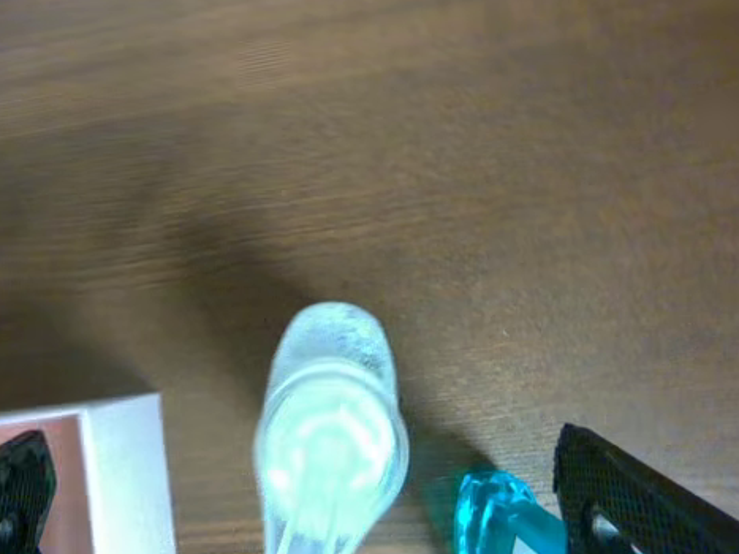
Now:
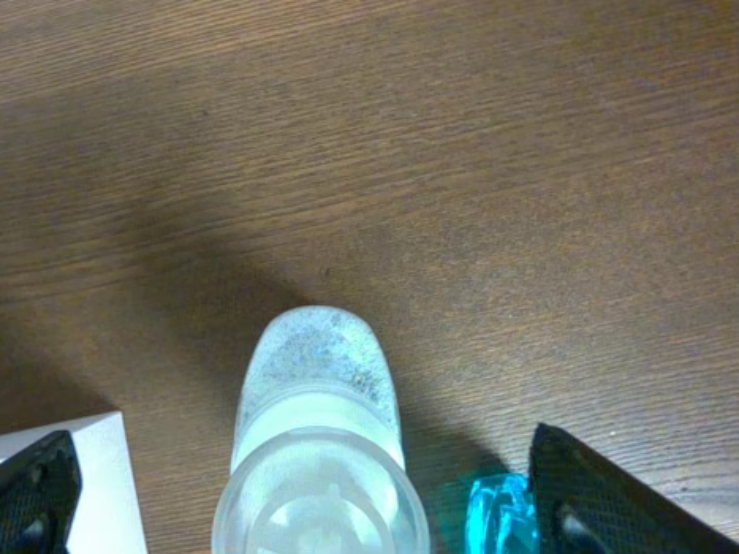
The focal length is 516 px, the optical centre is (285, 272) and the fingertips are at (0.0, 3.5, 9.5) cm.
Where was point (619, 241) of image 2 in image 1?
[605, 273]
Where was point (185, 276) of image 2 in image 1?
[223, 279]
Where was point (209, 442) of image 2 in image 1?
[233, 425]
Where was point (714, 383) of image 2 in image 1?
[684, 406]
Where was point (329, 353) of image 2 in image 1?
[345, 339]
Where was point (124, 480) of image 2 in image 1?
[156, 455]
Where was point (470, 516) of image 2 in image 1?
[459, 508]
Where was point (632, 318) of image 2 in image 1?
[613, 343]
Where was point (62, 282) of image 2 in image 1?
[117, 279]
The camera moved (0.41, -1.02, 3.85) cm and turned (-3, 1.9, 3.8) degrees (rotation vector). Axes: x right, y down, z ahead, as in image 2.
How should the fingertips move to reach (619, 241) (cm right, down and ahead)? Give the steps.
In image 1: (605, 273)
Lens distortion: small
With the camera's turn undone = (605, 273) rotated by (3, -1.9, -3.8) degrees = (581, 226)
Parallax in x = 581 - 619 = -38 px
Pixels from centre = 581 - 285 = 296 px
Depth = (focal length * move right - pixels from centre * move ahead) / parallax = (516 * 0.41 - 296 * 3.85) / (-38) = (211.56 - 1139.6) / (-38) = -928.04 / (-38) = 24.4 cm
Right of the camera ~ 16.0 cm
Down from the camera ~ -1.5 cm
Offset = (right, down, depth) - fingertips = (16.0, -1.5, 24.4) - (0.0, 3.5, 9.5) = (16.0, -5.0, 14.9) cm
Would closing now pinch that exact spot? no
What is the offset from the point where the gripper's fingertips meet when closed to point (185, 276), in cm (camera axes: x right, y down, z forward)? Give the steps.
In image 1: (223, 279)
Lens distortion: small
With the camera's turn undone = (223, 279) rotated by (3, -1.9, -3.8) degrees = (205, 257)
Parallax in x = 205 - 185 = 20 px
Pixels from centre = 205 - 285 = -80 px
Depth = (focal length * move right - pixels from centre * move ahead) / parallax = (516 * 0.41 - (-80) * 3.85) / 20 = (211.56 - (-308)) / 20 = 519.56 / 20 = 26.0 cm
Right of the camera = (x - centre x) * depth / focal length = (185 - 285) * 26.0 / 516 = -5.0 cm
Down from the camera = (y - centre y) * depth / focal length = (276 - 272) * 26.0 / 516 = 0.2 cm
Offset = (right, down, depth) - fingertips = (-5.0, 0.2, 26.0) - (0.0, 3.5, 9.5) = (-5.0, -3.3, 16.5) cm
Would closing now pinch that exact spot? no
